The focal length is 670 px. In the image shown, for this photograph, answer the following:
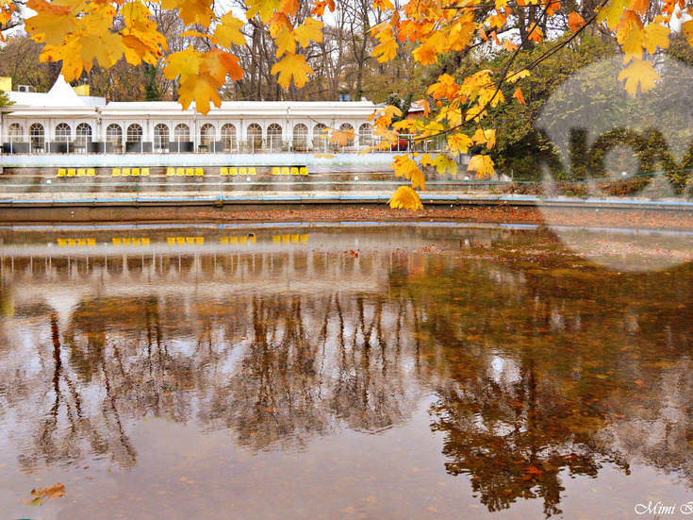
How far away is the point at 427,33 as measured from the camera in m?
4.35

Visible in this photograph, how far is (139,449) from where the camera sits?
4.78m

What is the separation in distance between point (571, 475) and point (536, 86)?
27.2 meters

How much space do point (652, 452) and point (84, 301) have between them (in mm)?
8106

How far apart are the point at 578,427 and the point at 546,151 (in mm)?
28944

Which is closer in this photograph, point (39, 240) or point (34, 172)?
point (39, 240)

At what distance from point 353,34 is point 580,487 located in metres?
42.8

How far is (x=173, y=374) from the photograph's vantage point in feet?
21.3

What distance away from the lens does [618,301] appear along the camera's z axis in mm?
10121

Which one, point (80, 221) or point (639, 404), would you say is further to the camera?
point (80, 221)

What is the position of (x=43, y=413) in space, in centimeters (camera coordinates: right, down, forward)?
(-250, 127, 544)

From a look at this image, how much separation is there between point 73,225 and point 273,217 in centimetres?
741

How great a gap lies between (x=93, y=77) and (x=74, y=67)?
50.7 meters

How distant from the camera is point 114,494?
4.13 meters

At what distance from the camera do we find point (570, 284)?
37.8ft

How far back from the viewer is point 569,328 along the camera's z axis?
8386 mm

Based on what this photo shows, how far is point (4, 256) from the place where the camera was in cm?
1542

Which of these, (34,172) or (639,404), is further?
(34,172)

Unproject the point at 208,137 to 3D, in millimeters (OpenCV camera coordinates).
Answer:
(-7521, -6691, 36256)

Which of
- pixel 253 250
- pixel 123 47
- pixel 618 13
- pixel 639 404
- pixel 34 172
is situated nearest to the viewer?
pixel 123 47

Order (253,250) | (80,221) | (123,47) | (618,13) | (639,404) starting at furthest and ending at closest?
(80,221) → (253,250) → (639,404) → (618,13) → (123,47)

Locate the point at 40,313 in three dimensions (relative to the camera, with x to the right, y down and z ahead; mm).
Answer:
(-4258, 747, 9155)

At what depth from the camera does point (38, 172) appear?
33.2m
